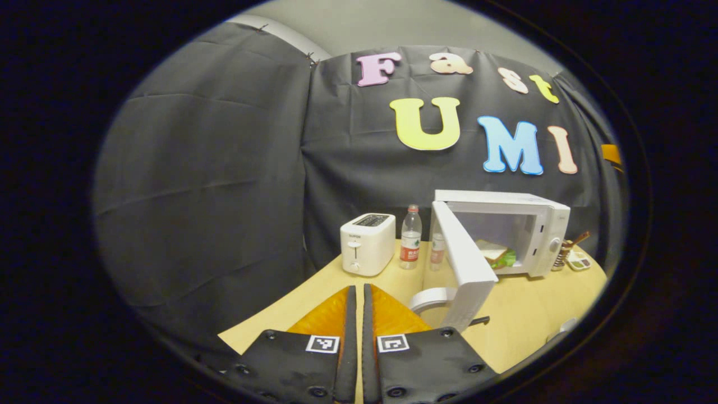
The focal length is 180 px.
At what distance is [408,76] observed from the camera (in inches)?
28.33

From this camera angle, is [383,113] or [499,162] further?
[383,113]

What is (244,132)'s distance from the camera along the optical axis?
573 millimetres

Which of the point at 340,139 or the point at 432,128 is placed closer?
the point at 432,128

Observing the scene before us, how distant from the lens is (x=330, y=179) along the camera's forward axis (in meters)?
0.886

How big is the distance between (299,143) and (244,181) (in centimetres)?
40.2

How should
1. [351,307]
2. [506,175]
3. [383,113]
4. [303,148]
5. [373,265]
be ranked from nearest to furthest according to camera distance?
[351,307], [373,265], [506,175], [383,113], [303,148]

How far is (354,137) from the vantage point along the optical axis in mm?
818

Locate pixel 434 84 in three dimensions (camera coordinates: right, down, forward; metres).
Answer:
(0.397, -0.719, 0.672)

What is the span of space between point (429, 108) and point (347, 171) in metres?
0.549

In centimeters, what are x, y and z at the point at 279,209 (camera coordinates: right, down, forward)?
(-36.8, 2.0, 77.4)

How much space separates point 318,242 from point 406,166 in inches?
26.89

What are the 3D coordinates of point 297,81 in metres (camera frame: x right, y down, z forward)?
(-0.366, -0.834, 0.770)

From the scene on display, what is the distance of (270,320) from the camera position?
0.297 meters

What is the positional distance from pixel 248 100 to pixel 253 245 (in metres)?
0.723

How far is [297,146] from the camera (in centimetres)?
85.7

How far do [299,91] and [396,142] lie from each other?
0.674m

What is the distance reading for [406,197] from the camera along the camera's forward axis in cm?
78.2

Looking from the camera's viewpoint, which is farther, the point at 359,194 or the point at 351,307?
the point at 359,194

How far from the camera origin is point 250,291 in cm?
58.9

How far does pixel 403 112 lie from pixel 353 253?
0.741 m

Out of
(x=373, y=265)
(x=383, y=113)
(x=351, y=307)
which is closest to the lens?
(x=351, y=307)

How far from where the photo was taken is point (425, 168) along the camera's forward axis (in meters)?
0.739
